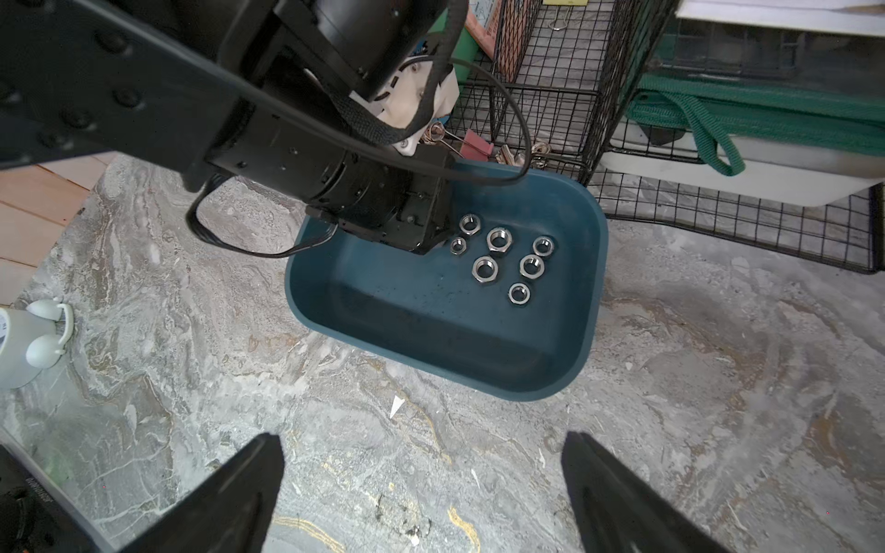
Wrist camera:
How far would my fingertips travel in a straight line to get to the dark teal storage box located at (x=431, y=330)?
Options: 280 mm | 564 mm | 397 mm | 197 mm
197 mm
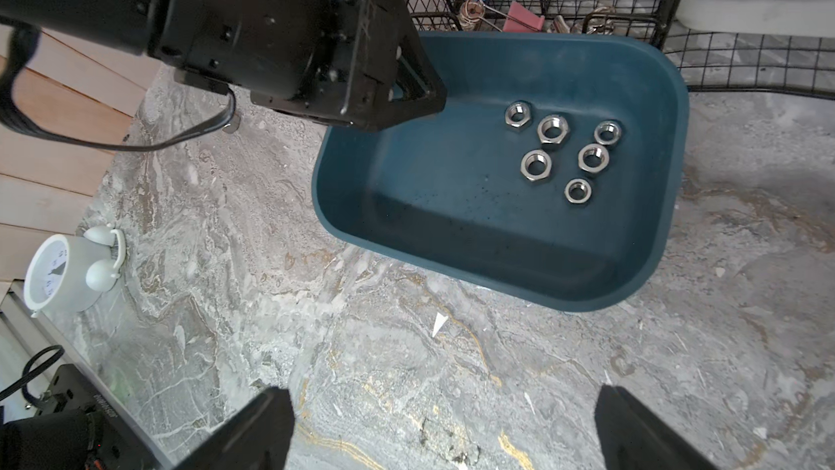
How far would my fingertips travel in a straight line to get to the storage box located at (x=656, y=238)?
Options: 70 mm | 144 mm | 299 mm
144 mm
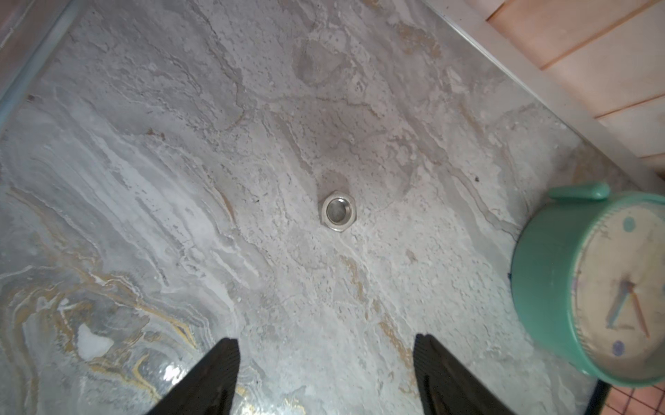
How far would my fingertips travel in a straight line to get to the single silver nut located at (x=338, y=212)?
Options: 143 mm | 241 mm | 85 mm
85 mm
